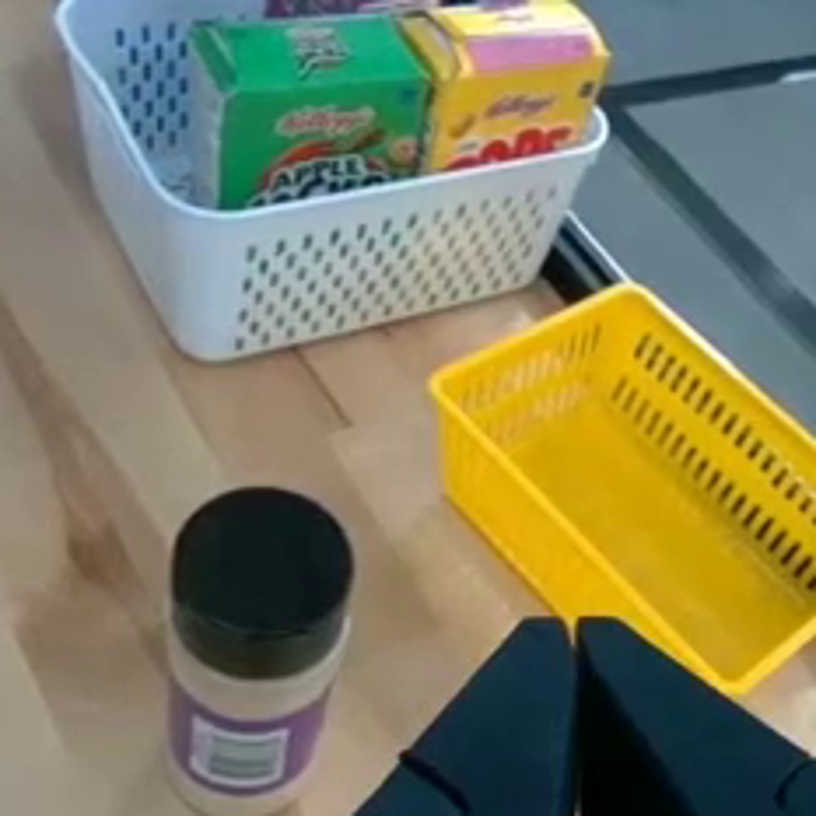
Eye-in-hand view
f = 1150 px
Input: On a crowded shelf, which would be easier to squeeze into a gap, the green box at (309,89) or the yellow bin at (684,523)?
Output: The green box.
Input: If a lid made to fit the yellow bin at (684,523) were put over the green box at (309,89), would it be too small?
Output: No.
